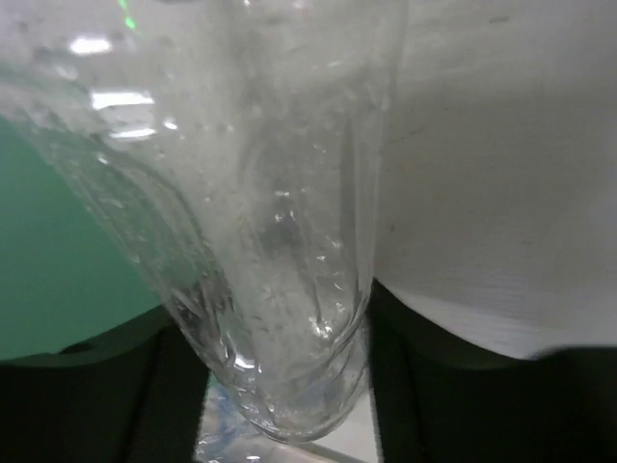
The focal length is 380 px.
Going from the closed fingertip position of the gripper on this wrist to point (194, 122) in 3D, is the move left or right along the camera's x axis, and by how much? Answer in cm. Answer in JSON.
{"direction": "left", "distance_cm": 2.9}

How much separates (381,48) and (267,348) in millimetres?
107

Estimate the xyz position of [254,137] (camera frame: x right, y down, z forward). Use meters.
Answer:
(-0.016, -0.029, 0.111)

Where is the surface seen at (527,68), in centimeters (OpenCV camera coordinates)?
(4.5, -3.4, 7.6)

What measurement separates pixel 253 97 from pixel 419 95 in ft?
0.143

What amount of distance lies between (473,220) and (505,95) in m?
0.038

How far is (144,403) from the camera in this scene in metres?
0.075

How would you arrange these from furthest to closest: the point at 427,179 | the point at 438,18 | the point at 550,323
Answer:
the point at 550,323
the point at 427,179
the point at 438,18

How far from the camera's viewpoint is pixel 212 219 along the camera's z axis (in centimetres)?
13.0

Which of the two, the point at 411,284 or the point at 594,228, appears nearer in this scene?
the point at 594,228

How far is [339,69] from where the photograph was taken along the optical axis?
9.0 centimetres

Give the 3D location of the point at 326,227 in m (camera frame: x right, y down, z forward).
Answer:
(0.006, -0.003, 0.127)

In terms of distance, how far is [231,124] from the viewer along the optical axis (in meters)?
0.110

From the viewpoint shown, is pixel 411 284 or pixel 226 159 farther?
pixel 411 284

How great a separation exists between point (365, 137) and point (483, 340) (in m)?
0.099

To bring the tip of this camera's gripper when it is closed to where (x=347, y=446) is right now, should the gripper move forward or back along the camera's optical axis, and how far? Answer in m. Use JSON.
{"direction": "forward", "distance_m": 0.195}

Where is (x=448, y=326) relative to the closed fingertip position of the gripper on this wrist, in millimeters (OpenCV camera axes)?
(63, 19, 2)

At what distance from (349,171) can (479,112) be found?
3.8 cm

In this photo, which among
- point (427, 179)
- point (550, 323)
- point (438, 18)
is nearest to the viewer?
point (438, 18)

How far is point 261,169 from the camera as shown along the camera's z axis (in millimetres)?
118

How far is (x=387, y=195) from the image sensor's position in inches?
4.46

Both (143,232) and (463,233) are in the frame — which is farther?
(143,232)

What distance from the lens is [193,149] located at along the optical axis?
0.121 m

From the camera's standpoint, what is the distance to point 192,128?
11.6 cm

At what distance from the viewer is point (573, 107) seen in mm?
78

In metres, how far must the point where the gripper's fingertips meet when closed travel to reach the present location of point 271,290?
0.015

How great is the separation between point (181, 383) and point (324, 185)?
0.224 feet
